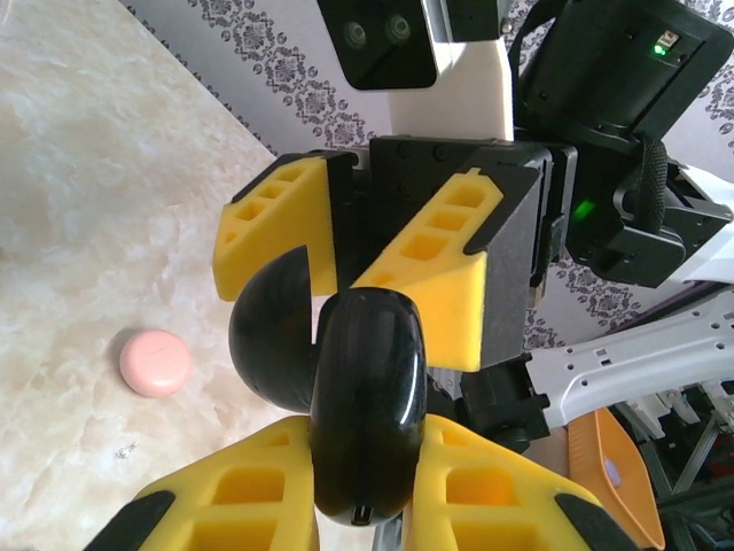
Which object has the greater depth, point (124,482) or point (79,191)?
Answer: point (79,191)
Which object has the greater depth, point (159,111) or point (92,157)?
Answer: point (159,111)
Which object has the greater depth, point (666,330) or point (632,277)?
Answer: point (666,330)
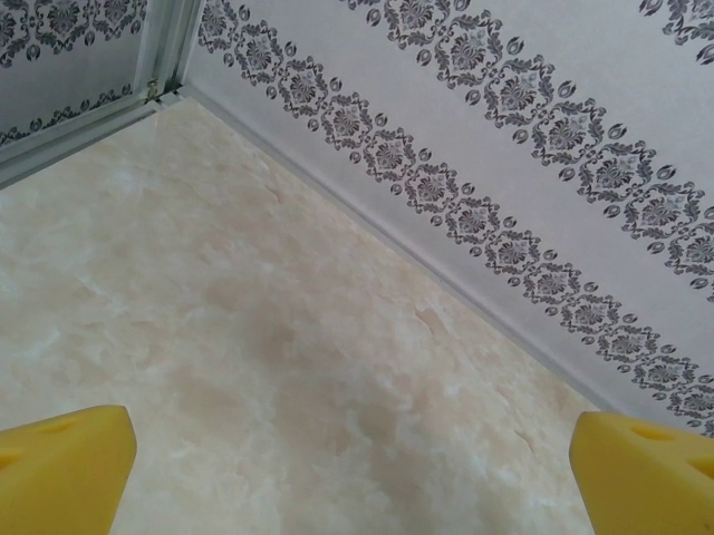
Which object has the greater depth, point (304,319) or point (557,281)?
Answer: point (557,281)
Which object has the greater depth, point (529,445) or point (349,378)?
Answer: point (529,445)
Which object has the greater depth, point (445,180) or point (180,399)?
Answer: point (445,180)
